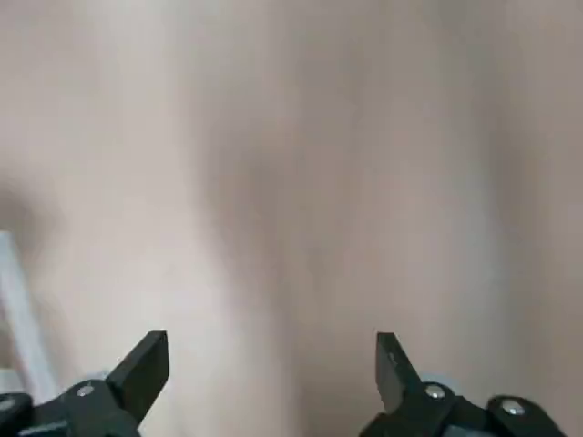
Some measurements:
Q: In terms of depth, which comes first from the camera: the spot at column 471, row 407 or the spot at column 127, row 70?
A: the spot at column 471, row 407
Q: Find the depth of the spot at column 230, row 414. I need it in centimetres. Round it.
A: 41 cm
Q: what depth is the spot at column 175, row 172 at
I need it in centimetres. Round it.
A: 38 cm
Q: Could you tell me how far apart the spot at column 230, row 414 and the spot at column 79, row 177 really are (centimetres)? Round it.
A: 31 cm
